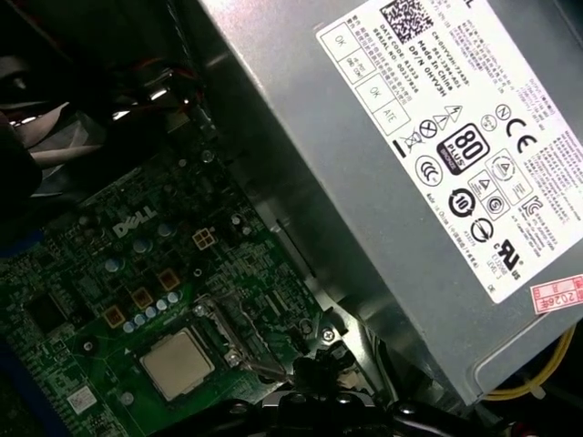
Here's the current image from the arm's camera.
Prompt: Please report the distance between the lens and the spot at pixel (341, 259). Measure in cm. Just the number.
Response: 11.5

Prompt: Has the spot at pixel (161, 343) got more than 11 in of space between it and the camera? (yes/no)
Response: No

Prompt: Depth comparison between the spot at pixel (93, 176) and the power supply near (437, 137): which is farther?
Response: spot at pixel (93, 176)

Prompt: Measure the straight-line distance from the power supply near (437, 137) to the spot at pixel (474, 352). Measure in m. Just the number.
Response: 0.052

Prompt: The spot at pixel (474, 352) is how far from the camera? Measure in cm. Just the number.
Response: 8.5

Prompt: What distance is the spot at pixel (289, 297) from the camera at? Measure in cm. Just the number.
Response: 22.3

